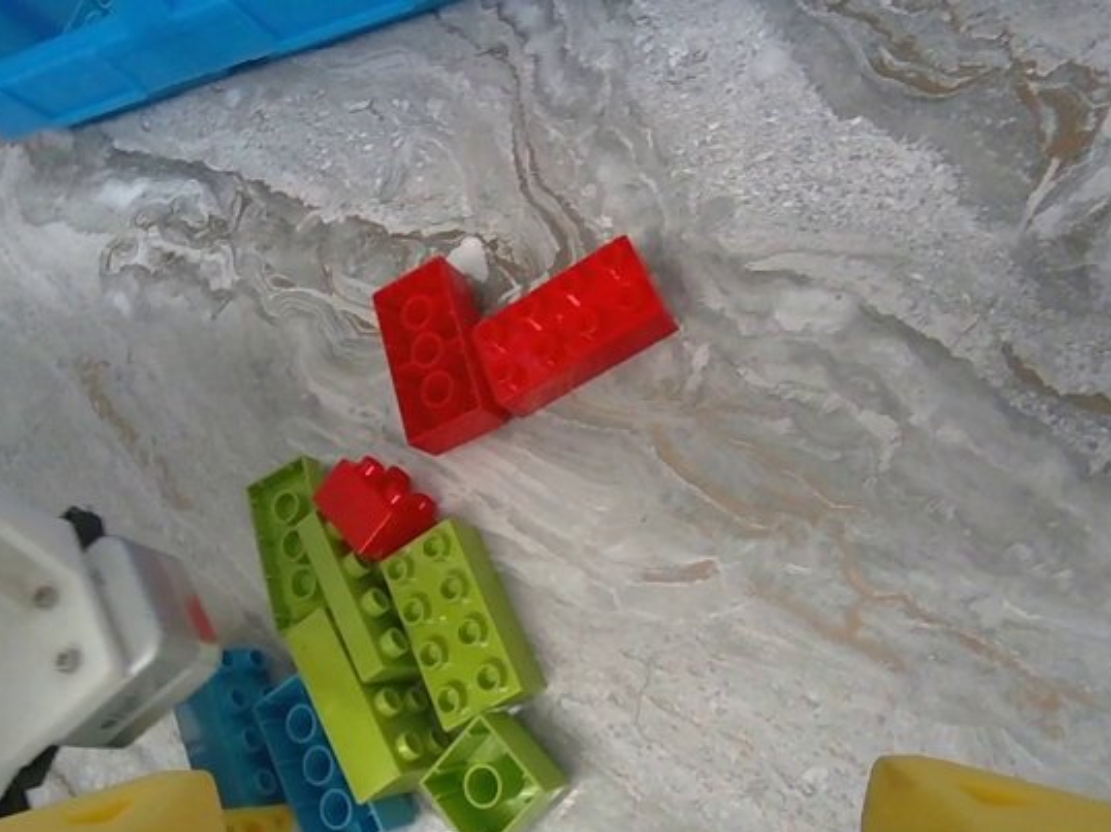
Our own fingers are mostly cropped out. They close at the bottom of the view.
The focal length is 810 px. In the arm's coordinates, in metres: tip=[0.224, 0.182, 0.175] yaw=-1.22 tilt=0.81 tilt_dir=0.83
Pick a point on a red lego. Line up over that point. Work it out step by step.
Red lego: at (597, 314)
Going straight down, the gripper lands at: (783, 738)
Error right in the picture ≈ -0.042 m
Error up in the picture ≈ 0.133 m
Picture right, in the arm's axes = (cos(yaw), sin(yaw)) = (cos(-1.22), sin(-1.22)) = (0.344, -0.939)
Picture up, in the arm's axes = (-sin(yaw), cos(yaw)) = (0.939, 0.344)
Move = error right * picture right + error up * picture up = -0.042 * (0.344, -0.939) + 0.133 * (0.939, 0.344) = (0.110, 0.085) m
New position = tip + move = (0.224, 0.182) + (0.110, 0.085) = (0.334, 0.267) m
Length of the move = sqrt(0.110^2 + 0.085^2) = 0.139 m
Already lined up (within 0.02 m)? 0.139 >= 0.02, so no
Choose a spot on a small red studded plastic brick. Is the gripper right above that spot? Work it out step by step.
Small red studded plastic brick: at (368, 500)
Going straight down, the gripper lands at: (783, 738)
Error right in the picture ≈ -0.124 m
Error up in the picture ≈ 0.080 m
Picture right, in the arm's axes = (cos(yaw), sin(yaw)) = (cos(-1.22), sin(-1.22)) = (0.344, -0.939)
Picture up, in the arm's axes = (-sin(yaw), cos(yaw)) = (0.939, 0.344)
Move = error right * picture right + error up * picture up = -0.124 * (0.344, -0.939) + 0.080 * (0.939, 0.344) = (0.032, 0.144) m
New position = tip + move = (0.224, 0.182) + (0.032, 0.144) = (0.256, 0.326) m
Length of the move = sqrt(0.032^2 + 0.144^2) = 0.148 m
Lined up (within 0.02 m)? 0.148 >= 0.02, so no
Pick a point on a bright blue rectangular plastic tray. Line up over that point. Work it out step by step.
Bright blue rectangular plastic tray: at (23, 67)
Going straight down, the gripper lands at: (783, 738)
Error right in the picture ≈ -0.307 m
Error up in the picture ≈ 0.307 m
Picture right, in the arm's axes = (cos(yaw), sin(yaw)) = (cos(-1.22), sin(-1.22)) = (0.344, -0.939)
Picture up, in the arm's axes = (-sin(yaw), cos(yaw)) = (0.939, 0.344)
Move = error right * picture right + error up * picture up = -0.307 * (0.344, -0.939) + 0.307 * (0.939, 0.344) = (0.183, 0.394) m
New position = tip + move = (0.224, 0.182) + (0.183, 0.394) = (0.407, 0.576) m
Length of the move = sqrt(0.183^2 + 0.394^2) = 0.434 m
Already lined up (within 0.02 m)? 0.434 >= 0.02, so no
